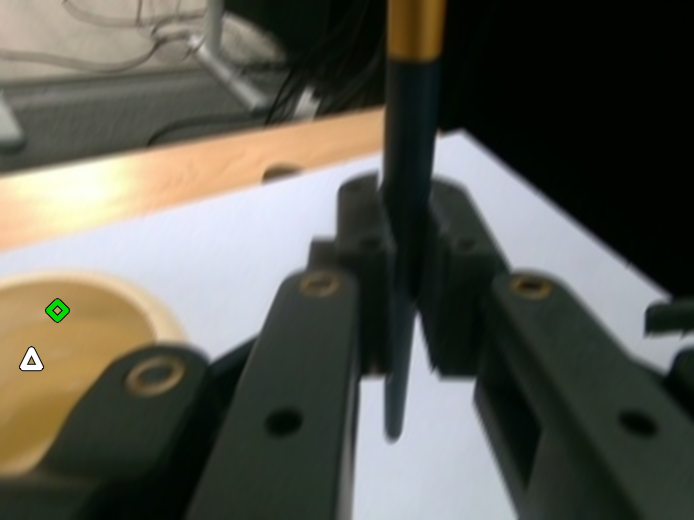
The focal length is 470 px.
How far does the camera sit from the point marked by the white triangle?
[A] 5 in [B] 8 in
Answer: B
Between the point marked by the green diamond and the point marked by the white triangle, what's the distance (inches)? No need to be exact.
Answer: 1 in.
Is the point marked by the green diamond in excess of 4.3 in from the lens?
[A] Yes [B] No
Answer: A
